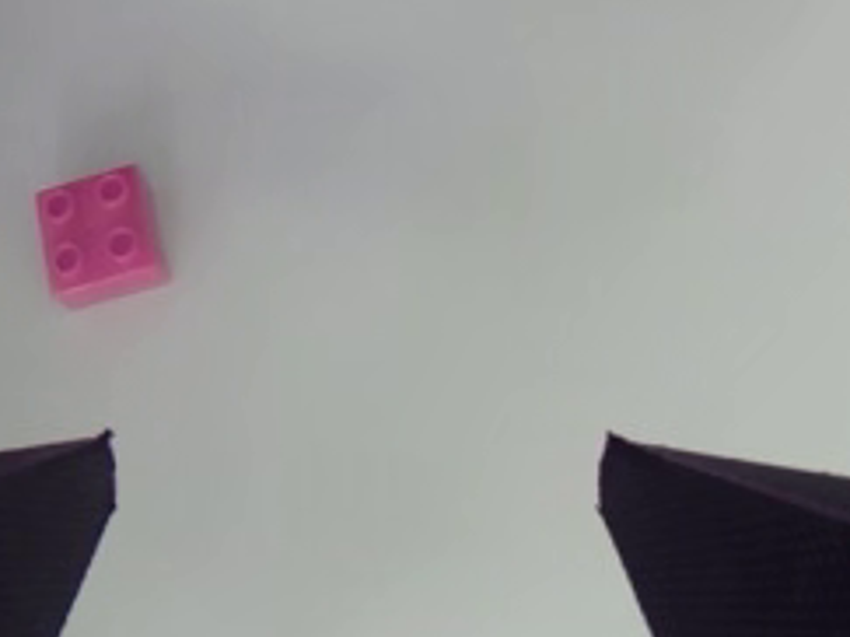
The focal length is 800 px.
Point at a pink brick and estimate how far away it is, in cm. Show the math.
Location: (99, 253)
Edges: (84, 180), (112, 296)
Apparent span = sqrt((112 - 84)**2 + (296 - 180)**2) = 119 px
Real span ~ 3.4 cm
Depth = focal length * real span / apparent span = 800 * 3.4 / 119 = 22.9 cm
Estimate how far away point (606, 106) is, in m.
0.250
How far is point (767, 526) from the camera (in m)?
0.066
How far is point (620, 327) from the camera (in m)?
0.230
